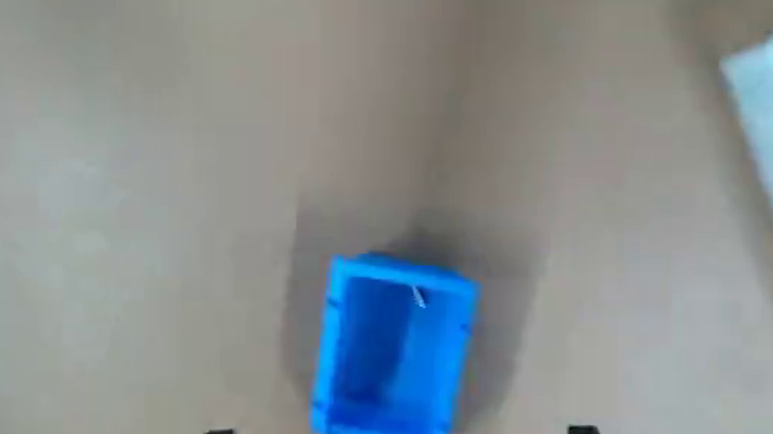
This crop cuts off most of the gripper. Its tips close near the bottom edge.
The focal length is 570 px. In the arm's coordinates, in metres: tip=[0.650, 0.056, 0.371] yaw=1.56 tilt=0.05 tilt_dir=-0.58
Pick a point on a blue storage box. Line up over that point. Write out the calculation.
Blue storage box: at (399, 317)
Spot straight below the gripper: (440, 231)
Offset right in the image ~ -0.038 m
Offset up in the image ~ -0.079 m
Image right, in the arm's axes = (cos(yaw), sin(yaw)) = (cos(1.56), sin(1.56)) = (0.011, 1.000)
Image up, in the arm's axes = (-sin(yaw), cos(yaw)) = (-1.000, 0.011)
Move = offset right * image right + offset up * image up = -0.038 * (0.011, 1.000) + (-0.079) * (-1.000, 0.011) = (0.079, -0.039) m
Goal = tip + move = (0.650, 0.056) + (0.079, -0.039) = (0.729, 0.017) m
Length of the move = sqrt(0.079**2 + (-0.039)**2) = 0.088 m
Lined up before the move (within 0.02 m)? 0.088 >= 0.02, so no
